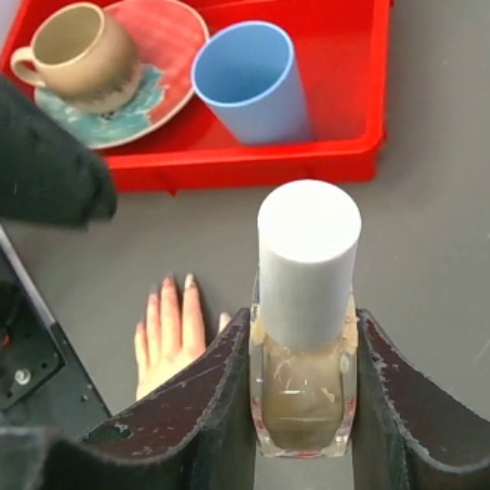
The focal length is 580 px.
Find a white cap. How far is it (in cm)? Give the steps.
Position in the image: (308, 267)
Endpoints: (259, 265), (354, 265)
Size in the image = 354 − 259 = 95 px
True size ≈ 1.6 cm
Distance = focal length × true size ÷ size in the image = 580 × 1.6 ÷ 95 = 9.8 cm
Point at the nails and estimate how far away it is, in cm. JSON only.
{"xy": [188, 282], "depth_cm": 53.9}
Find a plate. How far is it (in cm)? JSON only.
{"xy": [168, 30], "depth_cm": 67.9}
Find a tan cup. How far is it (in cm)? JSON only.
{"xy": [79, 48], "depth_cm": 61.9}
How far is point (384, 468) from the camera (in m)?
0.076
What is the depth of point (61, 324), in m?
0.563
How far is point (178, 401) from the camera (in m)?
0.088
